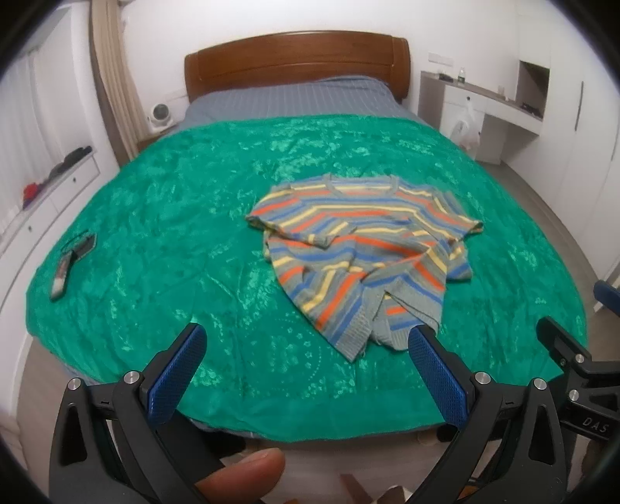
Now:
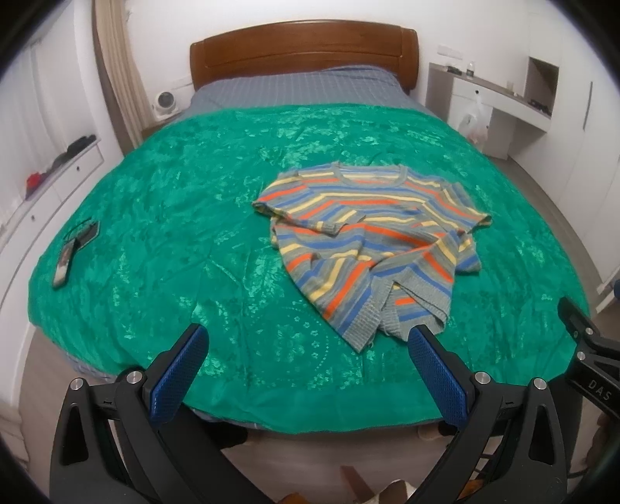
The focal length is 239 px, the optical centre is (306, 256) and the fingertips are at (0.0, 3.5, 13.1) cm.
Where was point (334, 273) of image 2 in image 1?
[326, 285]
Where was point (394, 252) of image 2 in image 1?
[385, 263]
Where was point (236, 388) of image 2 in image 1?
[232, 398]
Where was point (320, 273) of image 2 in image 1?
[312, 286]
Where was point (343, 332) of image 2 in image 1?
[335, 343]
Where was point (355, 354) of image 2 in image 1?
[348, 364]
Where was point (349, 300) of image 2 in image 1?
[340, 311]
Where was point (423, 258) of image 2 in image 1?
[413, 268]
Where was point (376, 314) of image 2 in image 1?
[367, 324]
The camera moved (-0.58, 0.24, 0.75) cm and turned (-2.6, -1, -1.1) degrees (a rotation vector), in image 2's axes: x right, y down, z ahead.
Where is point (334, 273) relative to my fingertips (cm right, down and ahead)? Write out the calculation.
Match in image 1: (326, 285)
Lens distortion: small
With the camera's turn undone = (326, 285) rotated by (2.6, 1, 1.1) degrees = (330, 275)
Shift in x = 330 - 334 = -4 px, too small to triangulate
Estimated depth ~ 31.1 cm
Right of the camera = (x - centre x) * depth / focal length = (334 - 306) * 31.1 / 239 = 3.6 cm
Down from the camera = (y - centre y) * depth / focal length = (273 - 256) * 31.1 / 239 = 2.2 cm
Offset = (right, down, depth) - fingertips = (3.6, 2.2, 31.1) - (0.0, 3.5, 13.1) = (3.6, -1.3, 18.0) cm
Between the fingers? no
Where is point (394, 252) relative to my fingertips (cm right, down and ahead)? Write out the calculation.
Match in image 1: (385, 263)
Lens distortion: small
With the camera's turn undone = (385, 263) rotated by (2.6, 1, 1.1) degrees = (390, 254)
Shift in x = 390 - 394 = -4 px, too small to triangulate
Estimated depth ~ 34.2 cm
Right of the camera ~ 13.2 cm
Down from the camera ~ -0.6 cm
Offset = (right, down, depth) - fingertips = (13.2, -0.6, 34.2) - (0.0, 3.5, 13.1) = (13.2, -4.1, 21.1) cm
Between the fingers? no
